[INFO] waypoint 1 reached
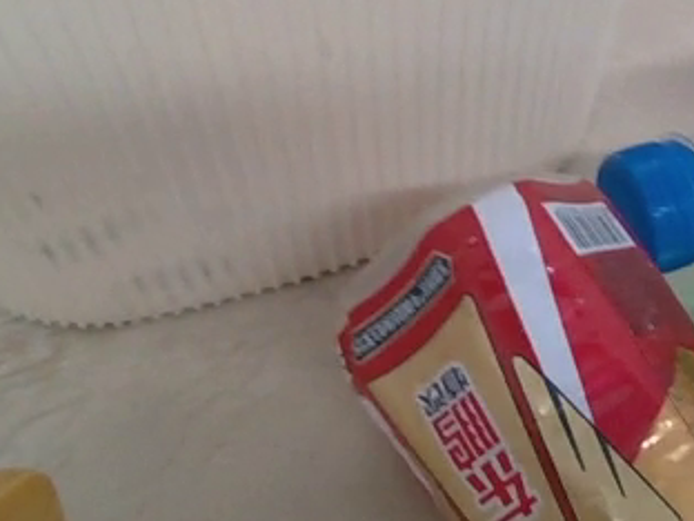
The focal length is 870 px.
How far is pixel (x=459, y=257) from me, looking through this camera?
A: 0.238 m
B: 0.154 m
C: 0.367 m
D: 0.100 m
B: 0.154 m

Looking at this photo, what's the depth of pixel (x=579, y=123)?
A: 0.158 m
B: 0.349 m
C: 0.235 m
C: 0.235 m

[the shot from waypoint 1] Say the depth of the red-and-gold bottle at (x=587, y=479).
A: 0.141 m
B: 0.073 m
A: 0.141 m

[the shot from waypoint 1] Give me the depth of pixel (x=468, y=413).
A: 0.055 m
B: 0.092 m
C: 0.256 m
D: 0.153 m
D: 0.153 m

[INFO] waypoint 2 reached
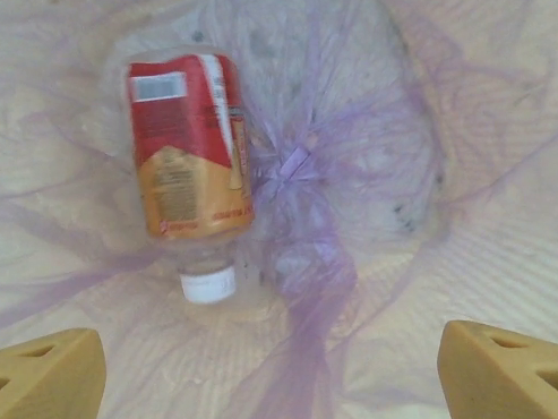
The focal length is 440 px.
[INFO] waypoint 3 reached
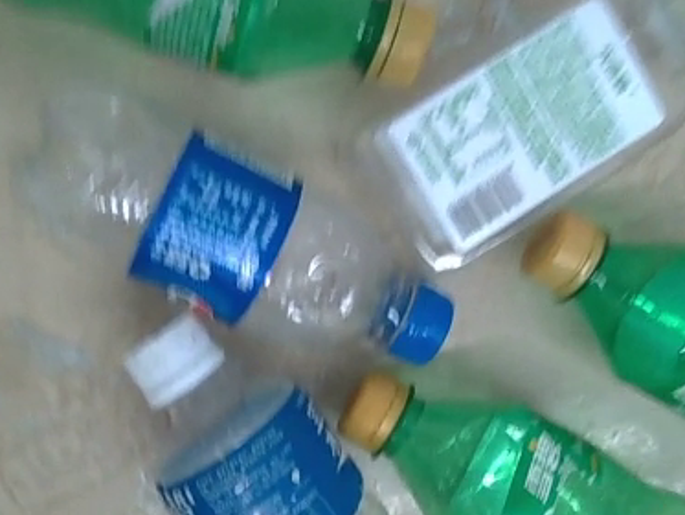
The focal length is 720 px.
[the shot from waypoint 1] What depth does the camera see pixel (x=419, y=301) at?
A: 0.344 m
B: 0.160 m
B: 0.160 m

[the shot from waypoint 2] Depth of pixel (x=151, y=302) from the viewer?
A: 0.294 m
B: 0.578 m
A: 0.294 m

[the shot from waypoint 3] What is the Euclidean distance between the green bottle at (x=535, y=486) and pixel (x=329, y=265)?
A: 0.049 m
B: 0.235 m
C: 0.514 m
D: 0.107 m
D: 0.107 m

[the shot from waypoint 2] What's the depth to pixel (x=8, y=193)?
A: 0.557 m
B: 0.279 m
B: 0.279 m

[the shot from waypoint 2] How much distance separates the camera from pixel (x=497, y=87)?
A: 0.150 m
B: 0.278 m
B: 0.278 m

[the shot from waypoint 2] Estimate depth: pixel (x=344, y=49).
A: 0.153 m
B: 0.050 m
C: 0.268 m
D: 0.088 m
C: 0.268 m

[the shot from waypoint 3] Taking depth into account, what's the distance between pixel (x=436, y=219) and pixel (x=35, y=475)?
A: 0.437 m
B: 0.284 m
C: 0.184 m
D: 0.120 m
C: 0.184 m

